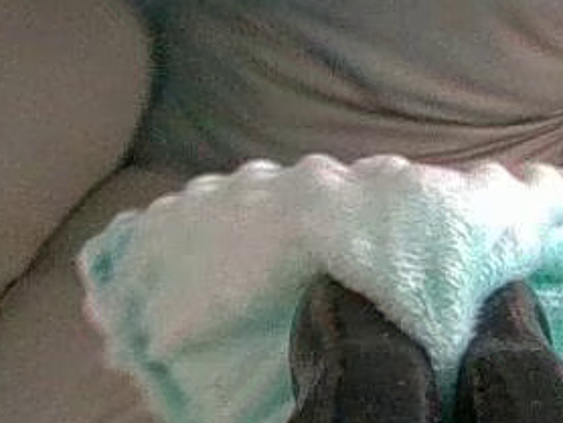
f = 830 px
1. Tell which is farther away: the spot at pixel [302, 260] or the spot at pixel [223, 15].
the spot at pixel [223, 15]
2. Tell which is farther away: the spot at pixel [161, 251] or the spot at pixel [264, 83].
the spot at pixel [264, 83]
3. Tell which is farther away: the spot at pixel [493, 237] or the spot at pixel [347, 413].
the spot at pixel [493, 237]
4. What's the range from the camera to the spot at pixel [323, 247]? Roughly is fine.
10 cm
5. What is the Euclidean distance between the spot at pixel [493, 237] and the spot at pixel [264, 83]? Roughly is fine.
83 cm
